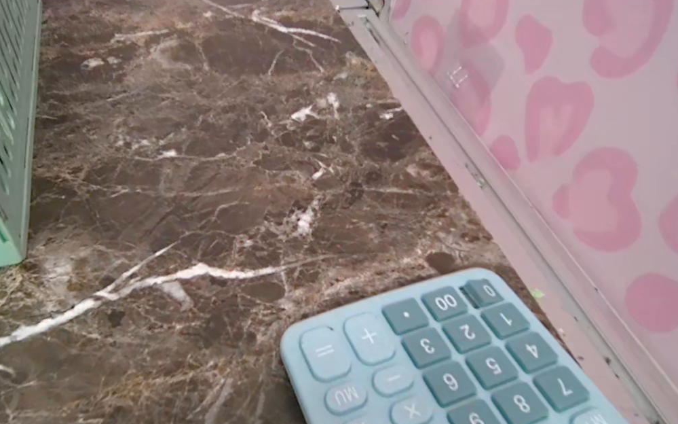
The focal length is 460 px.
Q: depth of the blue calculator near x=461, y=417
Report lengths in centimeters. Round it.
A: Maybe 18cm.
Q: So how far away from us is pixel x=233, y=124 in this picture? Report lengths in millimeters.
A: Around 308mm.
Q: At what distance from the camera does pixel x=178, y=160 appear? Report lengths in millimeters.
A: Its depth is about 277mm.
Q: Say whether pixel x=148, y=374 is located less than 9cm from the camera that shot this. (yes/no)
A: no
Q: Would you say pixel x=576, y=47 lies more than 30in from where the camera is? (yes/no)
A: no
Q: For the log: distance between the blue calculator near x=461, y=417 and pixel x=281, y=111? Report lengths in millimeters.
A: About 219mm apart.
